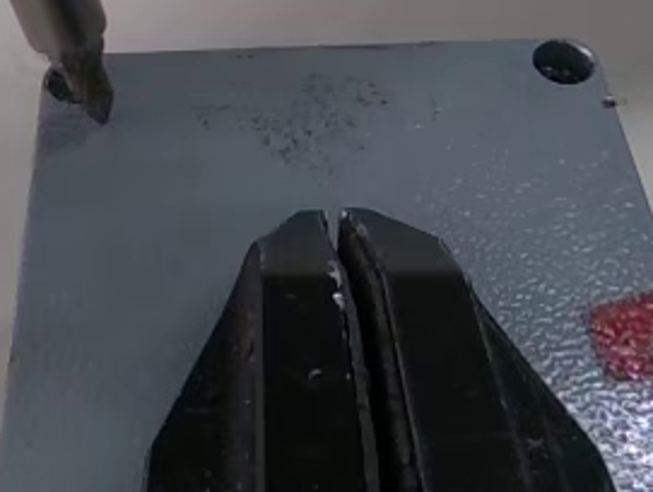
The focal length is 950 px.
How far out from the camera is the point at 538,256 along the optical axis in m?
0.11

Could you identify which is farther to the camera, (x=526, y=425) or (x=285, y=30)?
(x=285, y=30)

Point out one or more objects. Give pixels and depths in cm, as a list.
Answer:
- lid [254,157]: 11.2 cm

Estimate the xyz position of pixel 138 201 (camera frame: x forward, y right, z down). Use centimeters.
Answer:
(10.8, -2.2, -0.5)

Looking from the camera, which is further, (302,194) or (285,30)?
(285,30)

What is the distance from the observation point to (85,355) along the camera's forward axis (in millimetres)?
97

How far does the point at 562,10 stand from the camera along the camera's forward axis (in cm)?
20.4

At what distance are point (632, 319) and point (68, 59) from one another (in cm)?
6.8

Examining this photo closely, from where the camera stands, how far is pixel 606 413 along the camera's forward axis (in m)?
0.10

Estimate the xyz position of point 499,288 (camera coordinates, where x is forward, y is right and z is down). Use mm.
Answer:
(103, 18, 4)

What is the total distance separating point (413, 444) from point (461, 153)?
0.05 m

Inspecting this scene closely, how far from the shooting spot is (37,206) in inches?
4.21

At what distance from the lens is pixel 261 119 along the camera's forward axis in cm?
11.5

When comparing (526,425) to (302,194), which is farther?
(302,194)

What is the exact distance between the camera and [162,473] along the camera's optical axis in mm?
72

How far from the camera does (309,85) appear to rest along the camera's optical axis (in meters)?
0.12

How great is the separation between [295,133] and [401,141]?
0.042 feet

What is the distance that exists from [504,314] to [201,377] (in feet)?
0.12
